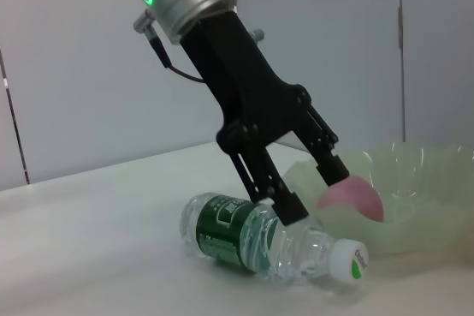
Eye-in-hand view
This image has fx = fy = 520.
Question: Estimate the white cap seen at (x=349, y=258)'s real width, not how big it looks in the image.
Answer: The white cap seen at (x=349, y=258): about 3.1 cm.

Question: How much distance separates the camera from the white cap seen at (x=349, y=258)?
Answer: 39.3 cm, roughly.

